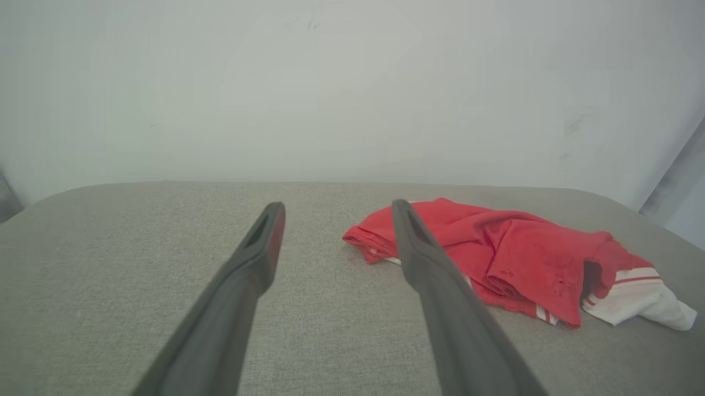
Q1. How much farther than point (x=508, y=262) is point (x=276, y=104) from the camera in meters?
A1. 0.285 meters

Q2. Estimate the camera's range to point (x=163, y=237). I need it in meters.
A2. 0.302 meters

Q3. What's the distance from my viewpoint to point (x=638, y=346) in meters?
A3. 0.243 meters

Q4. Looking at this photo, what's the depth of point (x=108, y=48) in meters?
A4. 0.455 meters

